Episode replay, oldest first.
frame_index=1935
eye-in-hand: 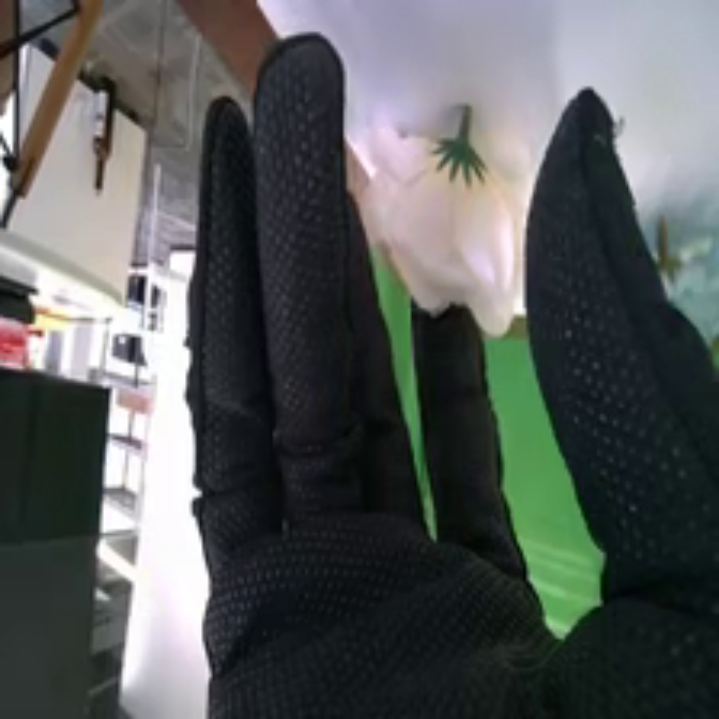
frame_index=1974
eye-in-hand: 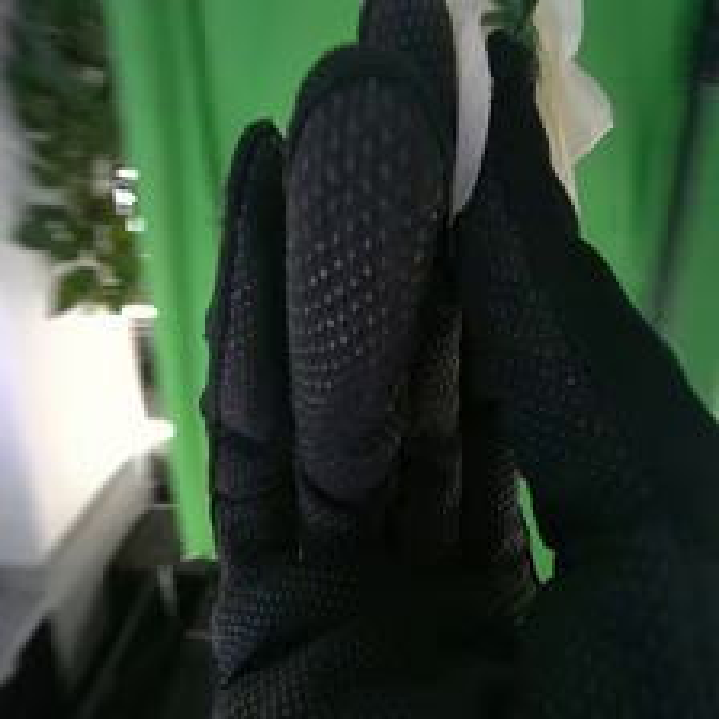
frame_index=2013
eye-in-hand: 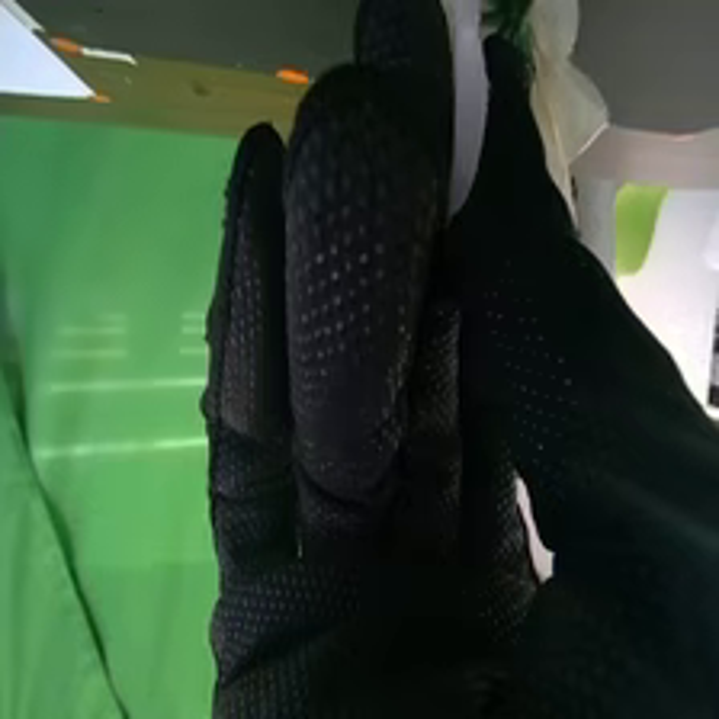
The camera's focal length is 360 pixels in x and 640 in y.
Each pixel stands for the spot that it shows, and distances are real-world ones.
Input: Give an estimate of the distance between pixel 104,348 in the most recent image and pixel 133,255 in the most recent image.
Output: 7.0 inches.
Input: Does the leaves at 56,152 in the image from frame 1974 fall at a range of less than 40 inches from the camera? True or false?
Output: False.
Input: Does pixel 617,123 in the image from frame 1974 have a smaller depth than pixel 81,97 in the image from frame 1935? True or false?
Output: True.
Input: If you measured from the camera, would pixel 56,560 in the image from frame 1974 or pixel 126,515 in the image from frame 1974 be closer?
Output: Pixel 56,560 in the image from frame 1974.
